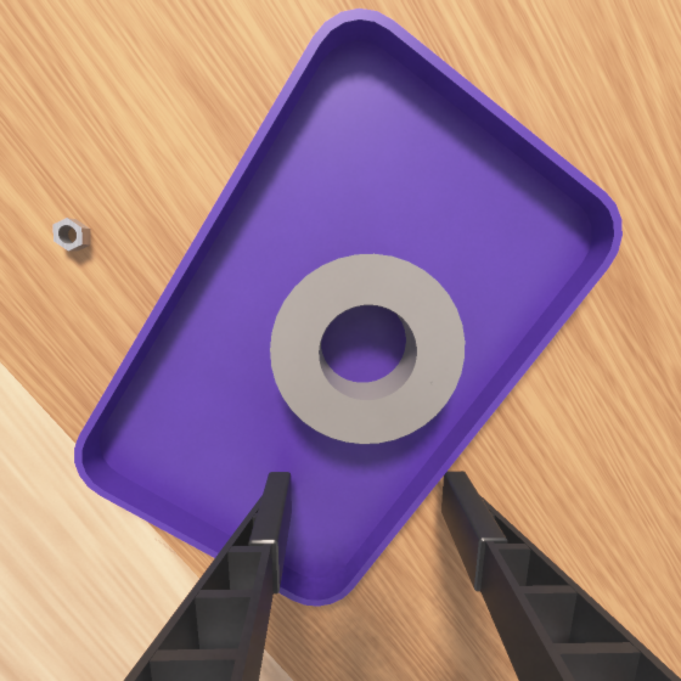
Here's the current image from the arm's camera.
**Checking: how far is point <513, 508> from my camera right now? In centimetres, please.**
16.1cm.

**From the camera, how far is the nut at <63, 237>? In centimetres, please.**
13.2cm.

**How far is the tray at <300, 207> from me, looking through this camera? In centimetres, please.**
13.2cm.

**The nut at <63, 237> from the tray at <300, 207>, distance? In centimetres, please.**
8.4cm.

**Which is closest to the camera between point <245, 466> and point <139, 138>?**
Point <139, 138>.

